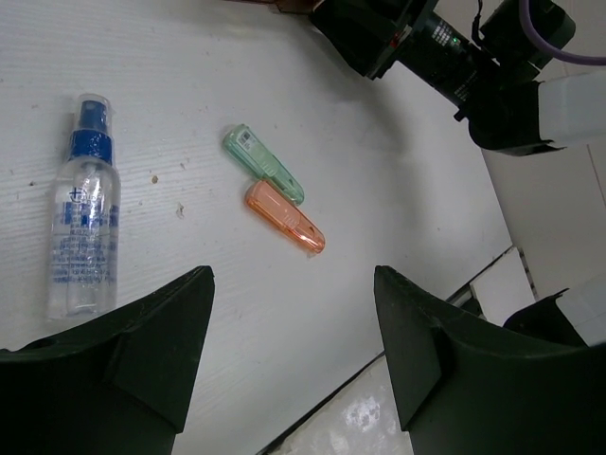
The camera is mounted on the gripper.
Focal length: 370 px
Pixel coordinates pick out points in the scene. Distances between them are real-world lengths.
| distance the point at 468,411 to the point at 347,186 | 13.2 inches |
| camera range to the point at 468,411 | 2.5 inches |
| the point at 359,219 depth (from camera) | 15.4 inches |
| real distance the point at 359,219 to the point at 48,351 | 13.5 inches |
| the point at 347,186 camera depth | 15.4 inches |
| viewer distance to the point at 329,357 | 12.8 inches |
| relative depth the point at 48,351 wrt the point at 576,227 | -20.1 inches |
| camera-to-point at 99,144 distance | 8.5 inches |
